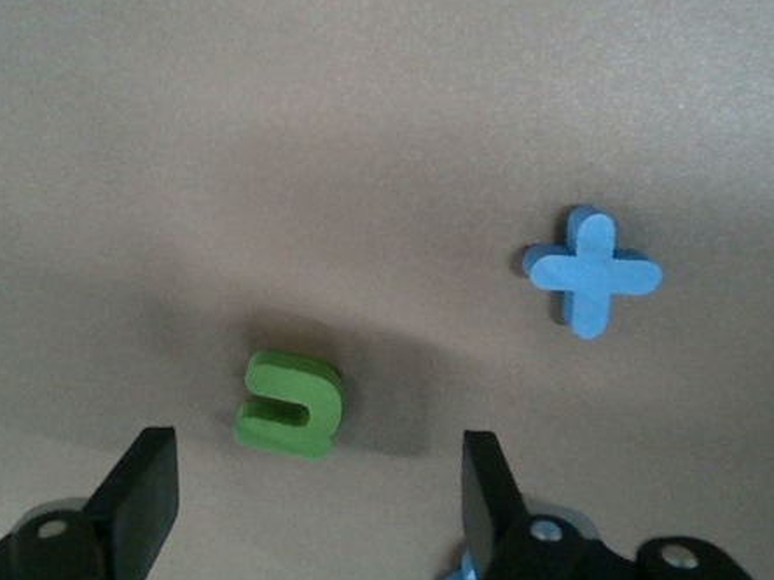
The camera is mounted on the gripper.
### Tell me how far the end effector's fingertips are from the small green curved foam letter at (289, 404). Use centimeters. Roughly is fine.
2

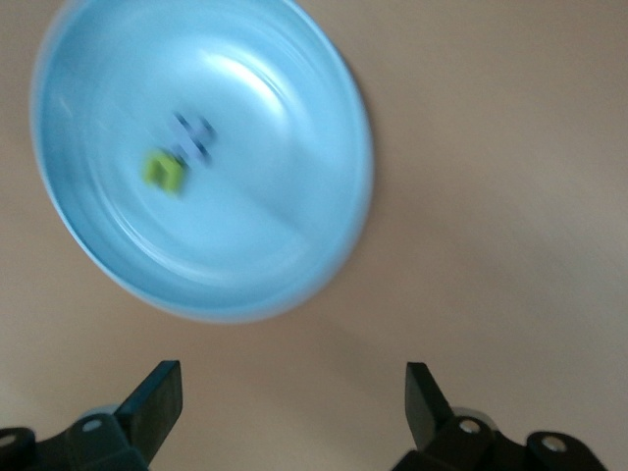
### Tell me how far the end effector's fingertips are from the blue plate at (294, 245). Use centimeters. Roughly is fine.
9

